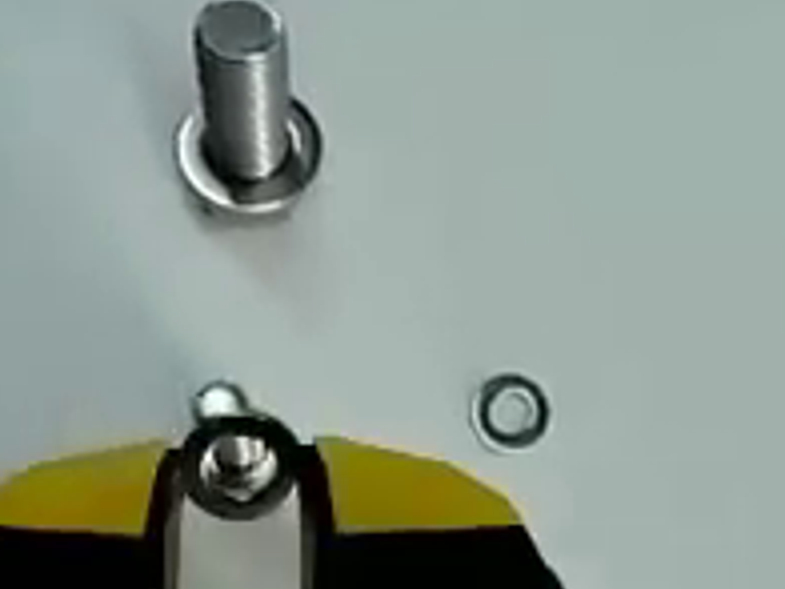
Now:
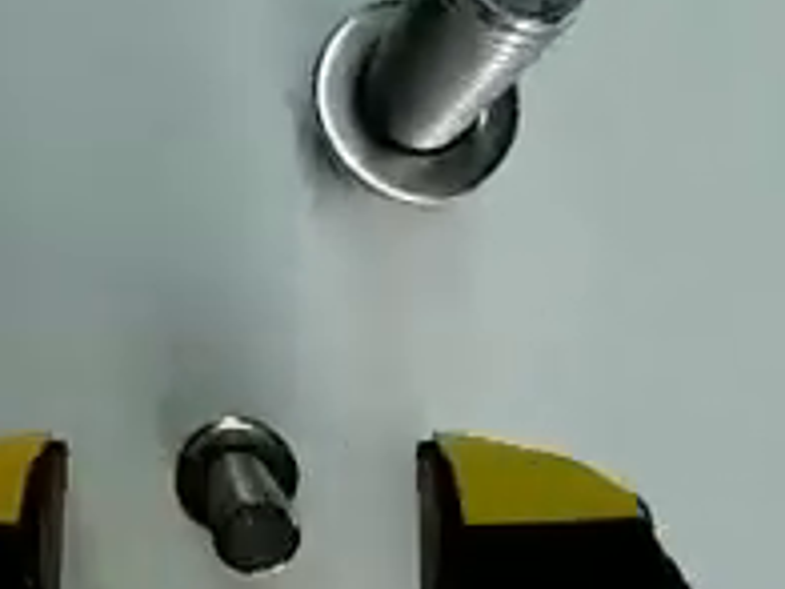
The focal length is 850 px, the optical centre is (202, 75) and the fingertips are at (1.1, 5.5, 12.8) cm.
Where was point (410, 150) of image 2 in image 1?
[257, 179]
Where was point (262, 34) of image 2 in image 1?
[138, 133]
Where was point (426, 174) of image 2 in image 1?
[273, 190]
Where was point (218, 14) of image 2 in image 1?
[107, 134]
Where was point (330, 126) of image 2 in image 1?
[195, 181]
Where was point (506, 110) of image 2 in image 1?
[304, 120]
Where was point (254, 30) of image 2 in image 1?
[131, 132]
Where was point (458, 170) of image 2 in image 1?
[292, 177]
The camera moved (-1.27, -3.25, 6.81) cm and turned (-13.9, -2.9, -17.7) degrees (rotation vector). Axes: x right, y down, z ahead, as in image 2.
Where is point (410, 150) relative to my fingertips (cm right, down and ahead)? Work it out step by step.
Same point in image 1: (257, 179)
Lens distortion: small
Corrected for the turn = (257, 179) rotated by (13.9, 2.9, 17.7) degrees = (297, -6)
Disparity in y = -6 - 150 = -156 px
Pixels from centre = -6 - 75 = -81 px
Depth = (focal length * move down - pixels from centre * move ahead) / disparity = (850 * (-3.25) - (-81) * 6.81) / (-156) = (-2762.5 - (-551.61)) / (-156) = -2210.89 / (-156) = 14.2 cm
Right of the camera = (x - centre x) * depth / focal length = (410 - 202) * 14.2 / 850 = 3.5 cm
Down from the camera = (y - centre y) * depth / focal length = (150 - 75) * 14.2 / 850 = 1.3 cm
From the fingertips = (right, down, depth) - fingertips = (3.5, 1.3, 14.2) - (1.1, 5.5, 12.8) = (2.4, -4.2, 1.4) cm
Between the fingers? no
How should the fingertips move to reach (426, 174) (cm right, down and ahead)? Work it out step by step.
Same point in image 1: (273, 190)
Lens distortion: small
Corrected for the turn = (273, 190) rotated by (13.9, 2.9, 17.7) degrees = (309, 9)
Disparity in y = 9 - 174 = -165 px
Pixels from centre = 9 - 75 = -66 px
Depth = (focal length * move down - pixels from centre * move ahead) / disparity = (850 * (-3.25) - (-66) * 6.81) / (-165) = (-2762.5 - (-449.46)) / (-165) = -2313.04 / (-165) = 14.0 cm
Right of the camera = (x - centre x) * depth / focal length = (426 - 202) * 14.0 / 850 = 3.7 cm
Down from the camera = (y - centre y) * depth / focal length = (174 - 75) * 14.0 / 850 = 1.6 cm
From the fingertips = (right, down, depth) - fingertips = (3.7, 1.6, 14.0) - (1.1, 5.5, 12.8) = (2.6, -3.9, 1.2) cm
Between the fingers? no
